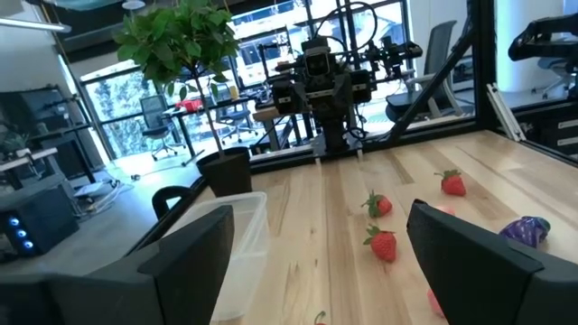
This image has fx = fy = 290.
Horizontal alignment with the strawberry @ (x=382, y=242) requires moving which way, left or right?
right
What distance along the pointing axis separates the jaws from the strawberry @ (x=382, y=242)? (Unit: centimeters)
20.7
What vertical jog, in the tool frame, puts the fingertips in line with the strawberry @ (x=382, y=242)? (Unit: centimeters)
15.5 down
